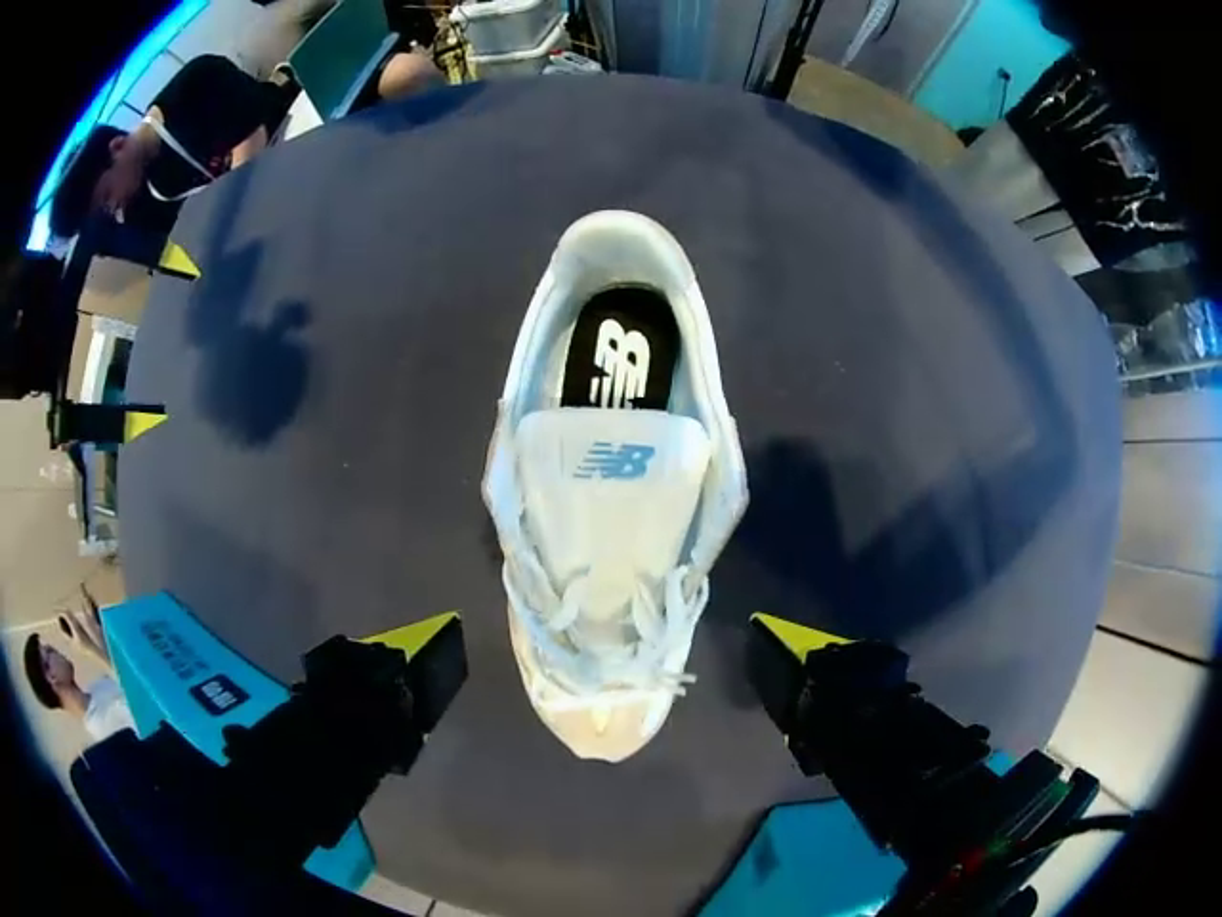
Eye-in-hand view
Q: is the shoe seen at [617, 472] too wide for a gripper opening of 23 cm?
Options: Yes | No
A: No
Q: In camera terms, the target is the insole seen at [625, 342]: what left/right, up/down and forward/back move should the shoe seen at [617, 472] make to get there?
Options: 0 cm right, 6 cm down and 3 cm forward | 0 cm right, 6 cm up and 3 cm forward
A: 0 cm right, 6 cm up and 3 cm forward
